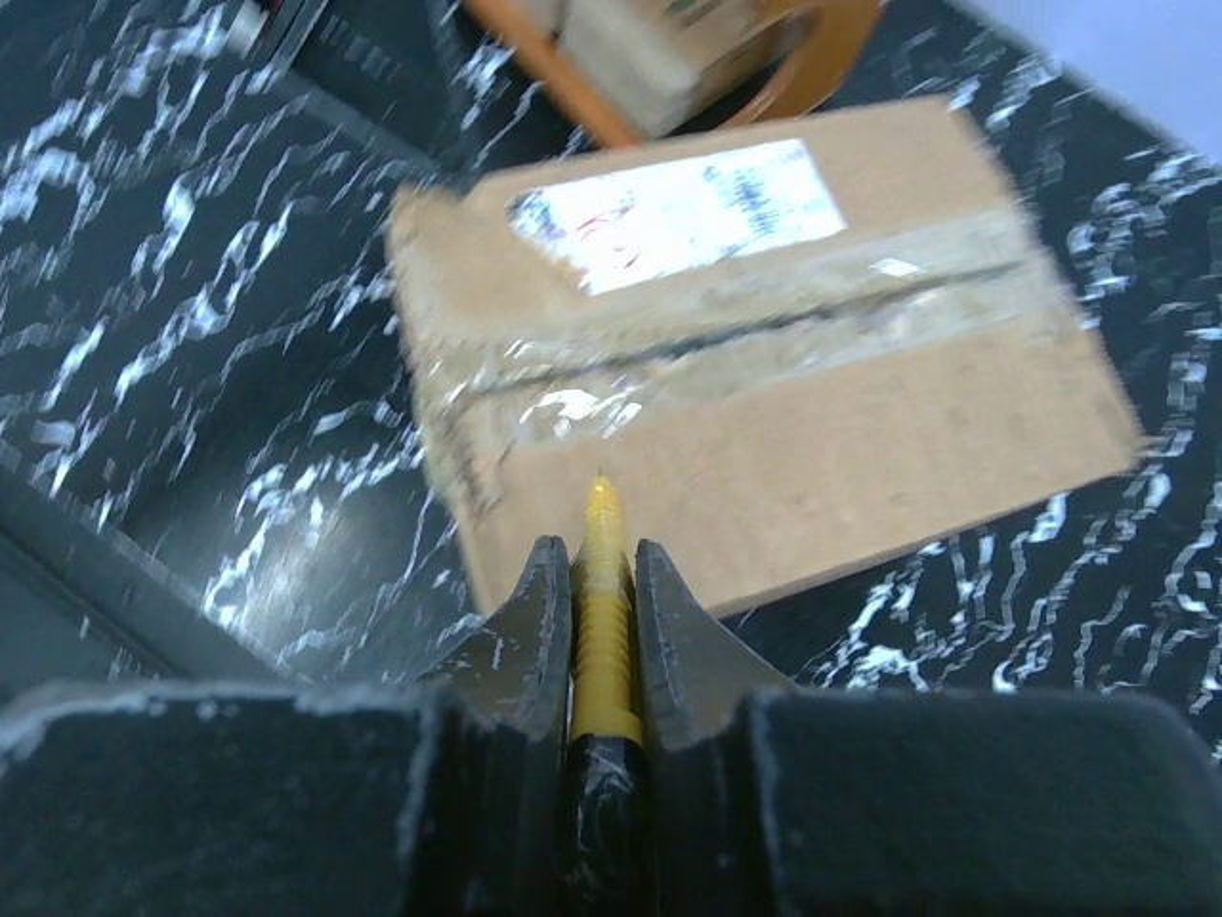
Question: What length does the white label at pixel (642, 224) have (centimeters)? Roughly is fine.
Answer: 12 cm

